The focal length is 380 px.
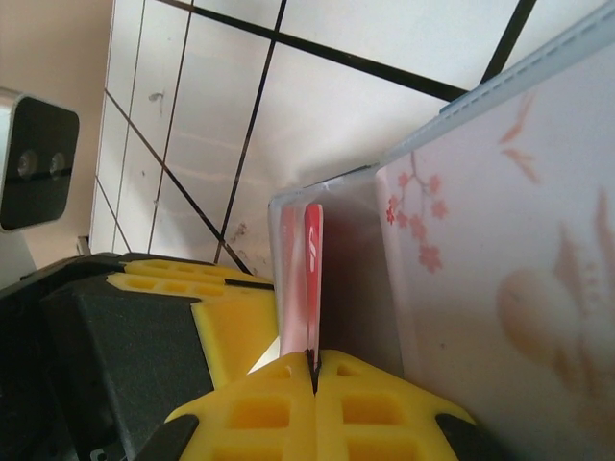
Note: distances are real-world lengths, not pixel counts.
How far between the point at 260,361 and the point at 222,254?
0.246 feet

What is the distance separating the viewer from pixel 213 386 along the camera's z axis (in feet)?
0.397

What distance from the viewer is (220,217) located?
0.654ft

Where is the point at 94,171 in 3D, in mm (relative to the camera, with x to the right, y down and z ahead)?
(-257, -76, 455)

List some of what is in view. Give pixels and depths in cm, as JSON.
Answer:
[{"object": "pale panel", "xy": [499, 288], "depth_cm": 6.3}]

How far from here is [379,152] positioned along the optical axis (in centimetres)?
11.7

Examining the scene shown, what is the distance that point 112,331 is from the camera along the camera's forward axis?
11.4 cm

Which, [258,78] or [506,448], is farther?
[258,78]

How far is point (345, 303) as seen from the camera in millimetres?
118

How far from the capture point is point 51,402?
11.8 cm

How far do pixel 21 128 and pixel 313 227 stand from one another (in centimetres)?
9.6

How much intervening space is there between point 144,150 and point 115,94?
0.366 ft

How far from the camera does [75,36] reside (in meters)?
0.421

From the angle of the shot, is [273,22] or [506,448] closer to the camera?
[506,448]

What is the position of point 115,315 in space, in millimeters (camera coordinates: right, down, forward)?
(-57, 24, 113)

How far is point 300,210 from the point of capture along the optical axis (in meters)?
0.122

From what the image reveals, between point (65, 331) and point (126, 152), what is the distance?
0.261 metres

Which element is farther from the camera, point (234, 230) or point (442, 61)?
point (234, 230)
